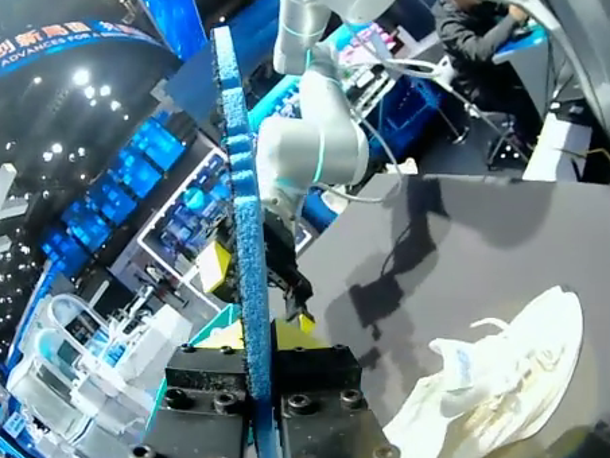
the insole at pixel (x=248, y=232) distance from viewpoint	6.9 centimeters.
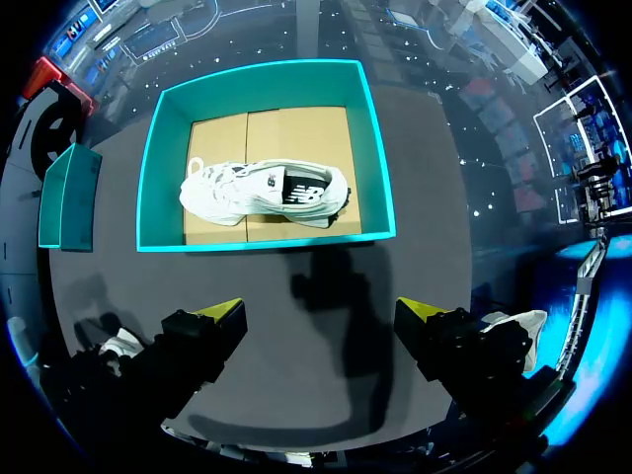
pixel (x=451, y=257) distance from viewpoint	39.4 centimeters.
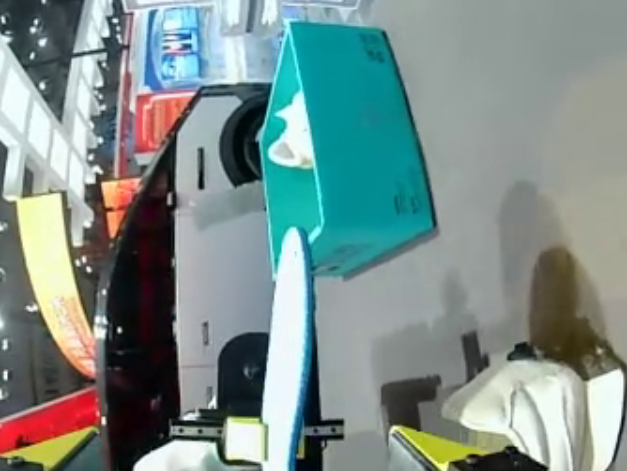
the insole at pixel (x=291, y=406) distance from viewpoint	17.2 centimeters.
